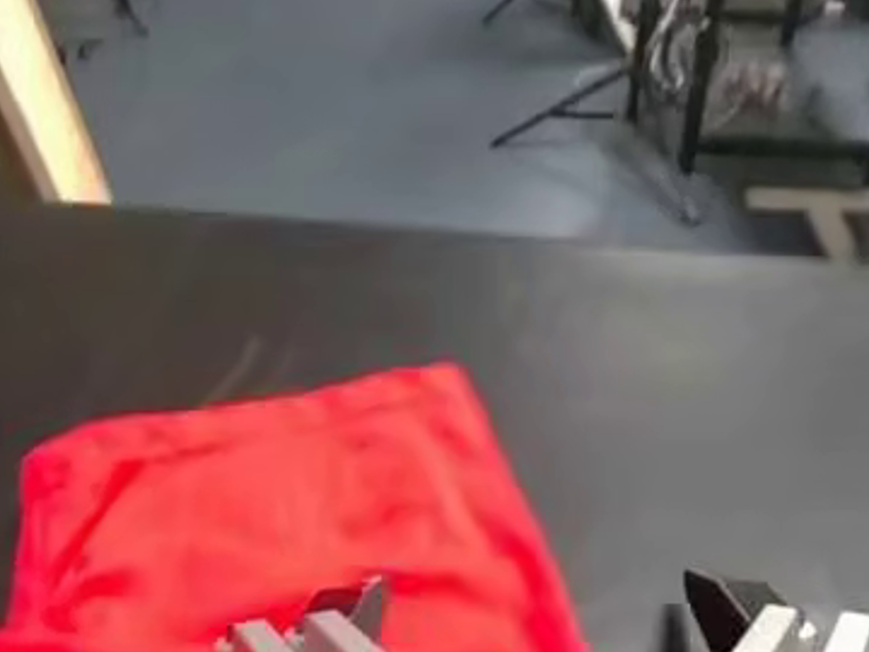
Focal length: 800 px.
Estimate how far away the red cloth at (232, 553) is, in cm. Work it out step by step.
Real span ≈ 14.7 cm
Opposite edges: (15, 585), (526, 511)
Span in the image = √((526 − 15)² + (585 − 511)²) = 516 px
Depth = focal length × real span ÷ span in the image = 800 × 14.7 ÷ 516 = 22.8 cm
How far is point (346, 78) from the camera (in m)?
2.526
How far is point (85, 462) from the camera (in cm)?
24.5
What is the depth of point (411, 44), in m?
2.737
